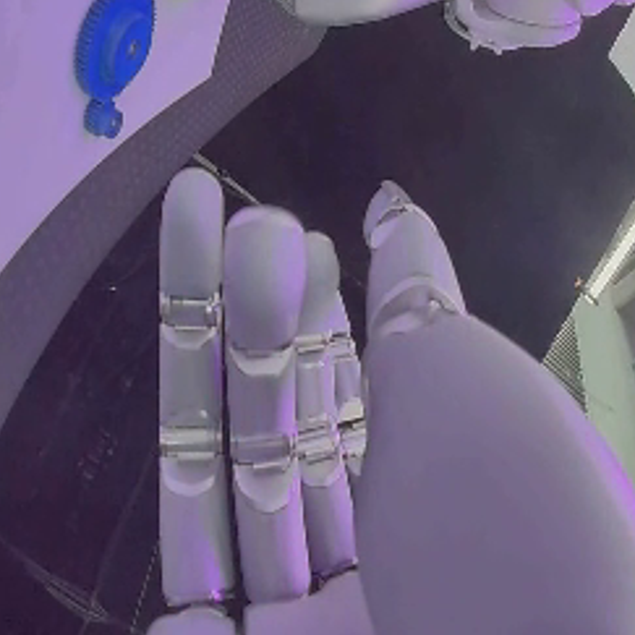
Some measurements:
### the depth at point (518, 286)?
103.4 cm.

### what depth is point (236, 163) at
101.1 cm.

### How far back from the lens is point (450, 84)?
87.6 cm.

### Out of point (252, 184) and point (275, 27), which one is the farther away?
Point (252, 184).

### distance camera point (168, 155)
35.5 cm.

